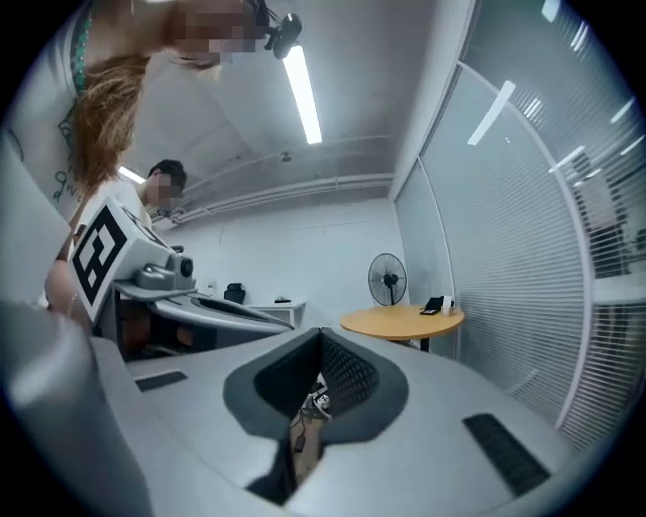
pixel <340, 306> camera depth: 2.47 m
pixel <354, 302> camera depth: 2.45 m
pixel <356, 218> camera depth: 2.72 m
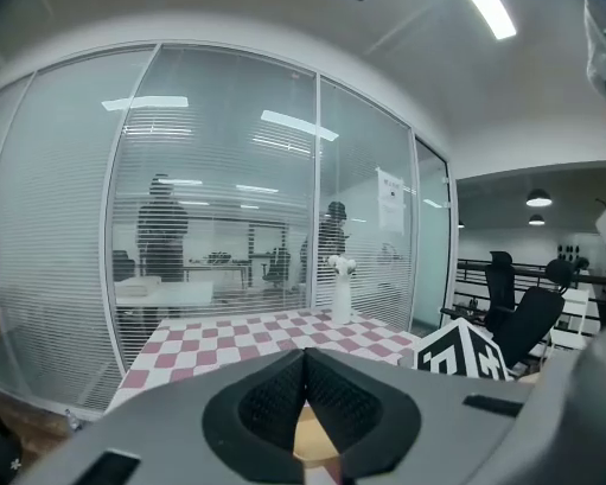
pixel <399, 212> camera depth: 1.35 m
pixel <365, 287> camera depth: 1.19 m
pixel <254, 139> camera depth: 0.88 m
